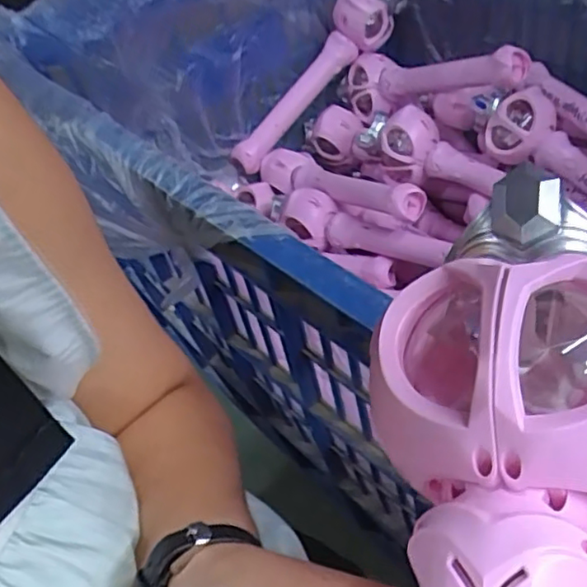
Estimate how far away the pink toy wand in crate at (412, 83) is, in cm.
86.7
